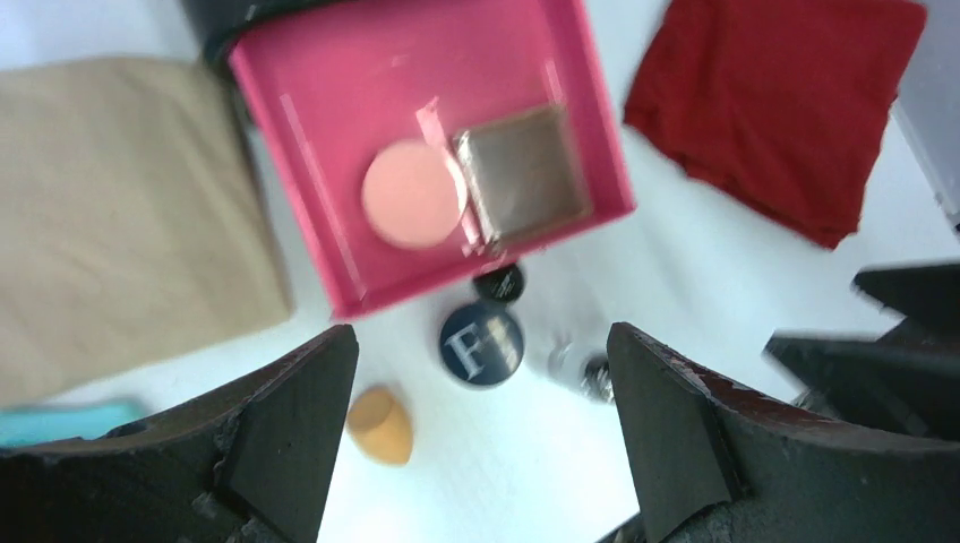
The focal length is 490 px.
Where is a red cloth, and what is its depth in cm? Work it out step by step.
Position in the image: (764, 91)
Opposite edges: (647, 51), (883, 129)
Apparent size = √((883 - 647)² + (129 - 51)²) = 249 px
Real size ≈ 22.2 cm
Depth = focal length × real size / apparent size = 490 × 22.2 / 249 = 43.7 cm
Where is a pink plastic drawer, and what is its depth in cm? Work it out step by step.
Position in the image: (344, 67)
Opposite edges: (281, 180), (597, 69)
Apparent size = √((597 - 281)² + (180 - 69)²) = 335 px
Real size ≈ 17.0 cm
Depth = focal length × real size / apparent size = 490 × 17.0 / 335 = 24.9 cm
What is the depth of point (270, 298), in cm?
34.2
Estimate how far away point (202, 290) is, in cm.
33.2
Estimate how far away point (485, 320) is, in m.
0.358
